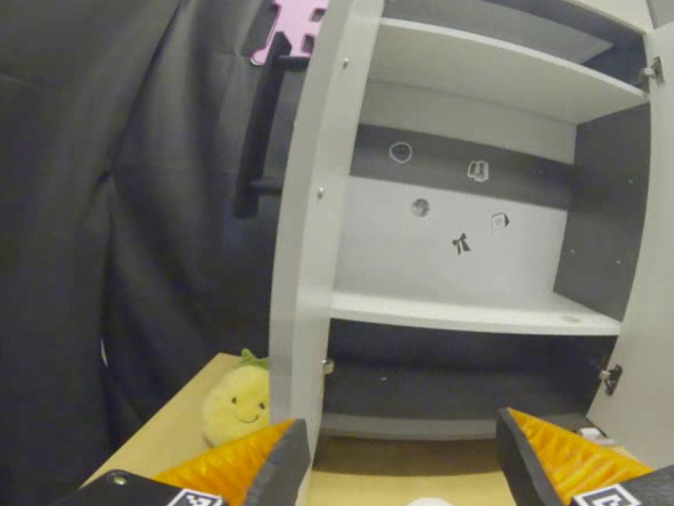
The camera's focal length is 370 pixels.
The distance separating point (570,366) and the yellow plush toy at (235,402) is roughly 568 mm.
The direct distance between point (132,276) and point (116,267) works out to 45 mm.
From the lens, point (570,366) is about 528 mm away.
The z-distance from the camera to point (567,207) is 602 mm.
The z-distance from the camera to the yellow plush toy at (235,402) is 467 mm.
Point (116,267) lies at roughly 688 mm from the camera.
Point (142,468) is at a depth of 385 mm.
The distance between the lens and point (419,396) is 537 mm.
